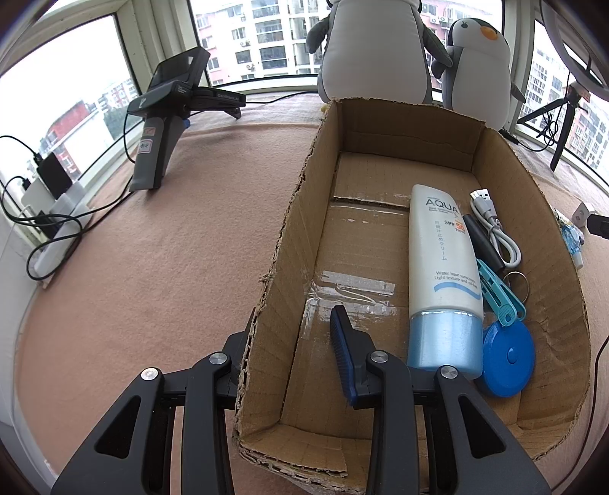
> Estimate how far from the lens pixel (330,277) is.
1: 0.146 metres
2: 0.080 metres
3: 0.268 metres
1
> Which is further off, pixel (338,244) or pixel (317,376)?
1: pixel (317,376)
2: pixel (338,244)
2
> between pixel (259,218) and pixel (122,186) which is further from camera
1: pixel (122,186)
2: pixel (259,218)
1
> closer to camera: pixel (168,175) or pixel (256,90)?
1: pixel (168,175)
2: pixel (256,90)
1
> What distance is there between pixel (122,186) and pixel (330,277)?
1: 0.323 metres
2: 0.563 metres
1
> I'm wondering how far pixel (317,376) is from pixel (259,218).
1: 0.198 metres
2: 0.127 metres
2
